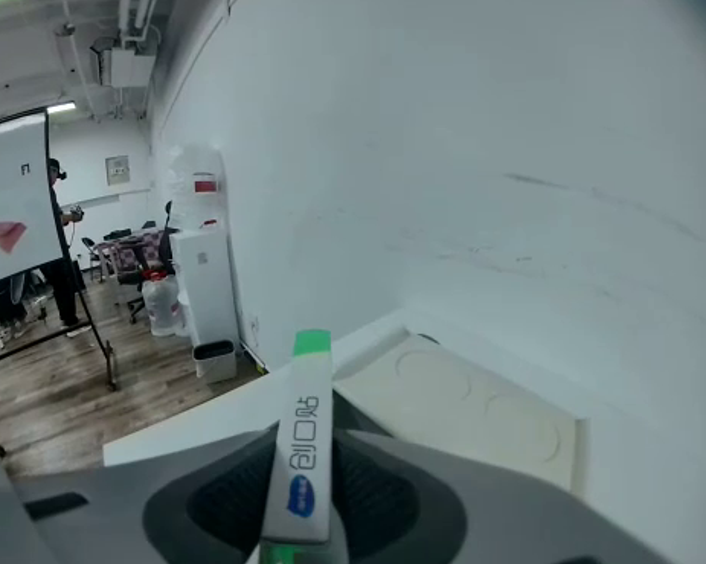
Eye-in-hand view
Q1. Which has the larger distance to the camera, point 438,261 or point 159,194?
A1. Point 159,194.

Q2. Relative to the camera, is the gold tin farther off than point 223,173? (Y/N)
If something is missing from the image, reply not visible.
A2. not visible

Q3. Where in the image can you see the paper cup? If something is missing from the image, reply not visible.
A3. not visible

Q4. Measure the straight-line distance from point 170,192 to point 263,371.
A4. 1.112 m.

Q5. From the viewpoint of this shot, is the small package under 0.03 m away? (Y/N)
If something is missing from the image, reply not visible.
A5. N.

